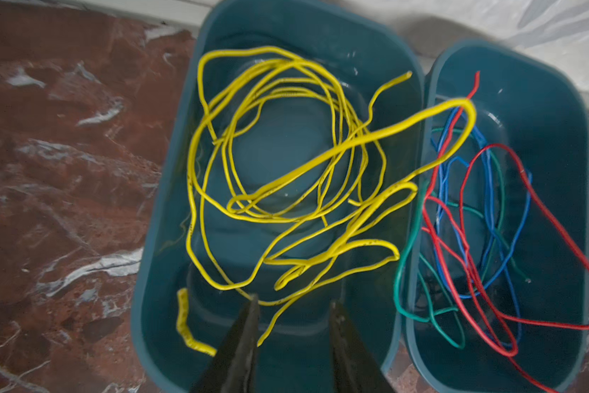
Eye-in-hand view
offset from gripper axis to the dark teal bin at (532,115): 24 cm right, 4 cm up
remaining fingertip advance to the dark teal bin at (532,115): 17 cm
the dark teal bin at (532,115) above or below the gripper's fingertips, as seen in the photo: above
